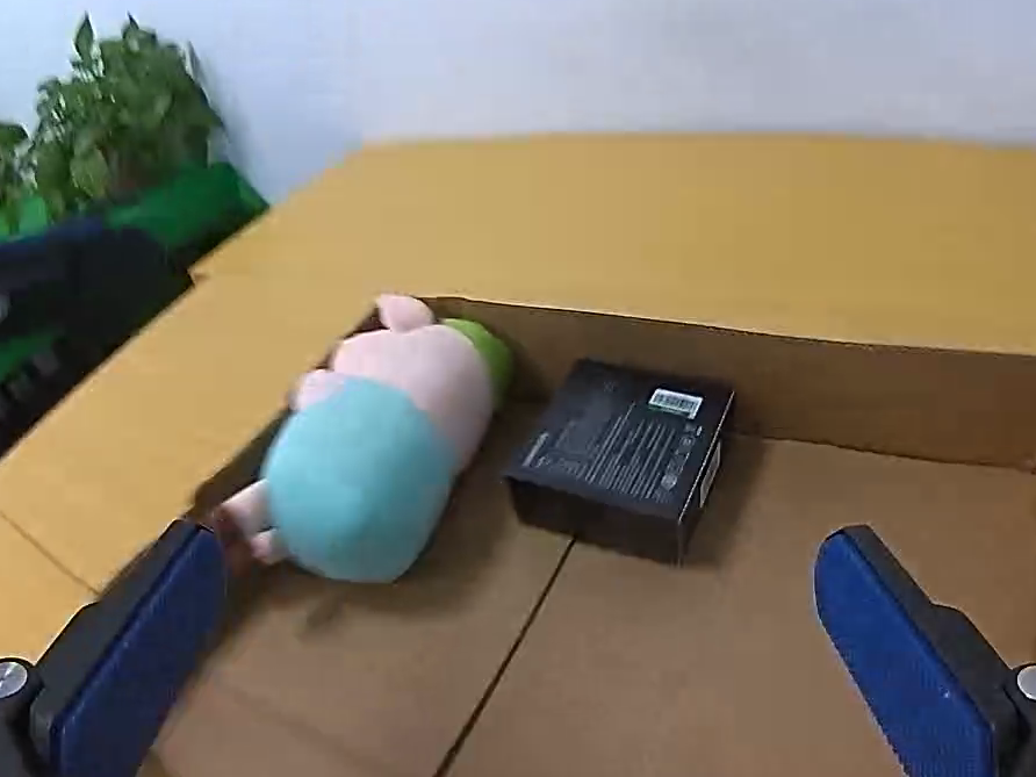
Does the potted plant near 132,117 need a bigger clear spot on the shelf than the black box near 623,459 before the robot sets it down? yes
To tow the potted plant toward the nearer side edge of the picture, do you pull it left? yes
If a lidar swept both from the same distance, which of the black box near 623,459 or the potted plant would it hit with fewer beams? the black box
